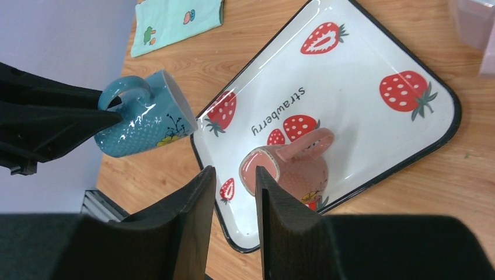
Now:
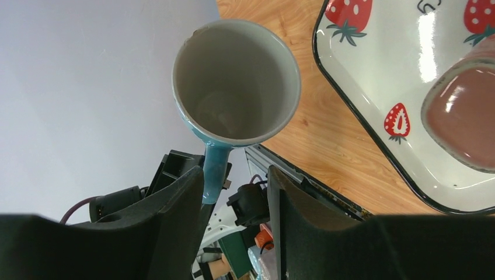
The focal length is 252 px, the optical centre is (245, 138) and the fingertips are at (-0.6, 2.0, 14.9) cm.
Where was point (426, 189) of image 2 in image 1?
[233, 236]
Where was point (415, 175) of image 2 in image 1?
[229, 227]
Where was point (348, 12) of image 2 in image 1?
[219, 116]
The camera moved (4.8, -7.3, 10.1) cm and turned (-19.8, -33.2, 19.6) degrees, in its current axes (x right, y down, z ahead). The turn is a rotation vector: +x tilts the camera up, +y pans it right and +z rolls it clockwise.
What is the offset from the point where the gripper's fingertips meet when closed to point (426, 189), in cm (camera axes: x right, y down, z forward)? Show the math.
Match in image 1: (233, 236)
Lens distortion: small
With the camera's turn undone = (233, 236) rotated by (19.8, 33.2, -19.6) degrees = (411, 123)
Parallax in y = 123 - 189 = -66 px
Pixels from centre = 123 - 138 = -15 px
Depth = (focal length * move down - pixels from centre * move ahead) / parallax = (252 * (-7.3) - (-15) * 10.1) / (-66) = (-1839.6 - (-151.5)) / (-66) = -1688.1 / (-66) = 25.6 cm
Right of the camera ≈ 18.7 cm
Down from the camera ≈ 5.2 cm
Offset = (right, down, depth) - fingertips = (18.7, 5.2, 25.6) - (-0.6, 2.0, 14.9) = (19.3, 3.2, 10.7) cm
Is that point where the fingertips would close? no
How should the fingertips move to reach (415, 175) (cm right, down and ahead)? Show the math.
Match in image 1: (229, 227)
Lens distortion: small
With the camera's turn undone = (229, 227) rotated by (19.8, 33.2, -19.6) degrees = (403, 115)
Parallax in y = 115 - 175 = -60 px
Pixels from centre = 115 - 138 = -23 px
Depth = (focal length * move down - pixels from centre * move ahead) / parallax = (252 * (-7.3) - (-23) * 10.1) / (-60) = (-1839.6 - (-232.3)) / (-60) = -1607.3 / (-60) = 26.8 cm
Right of the camera ≈ 18.3 cm
Down from the camera ≈ 4.0 cm
Offset = (right, down, depth) - fingertips = (18.3, 4.0, 26.8) - (-0.6, 2.0, 14.9) = (18.9, 2.0, 11.9) cm
Is that point where the fingertips would close? no
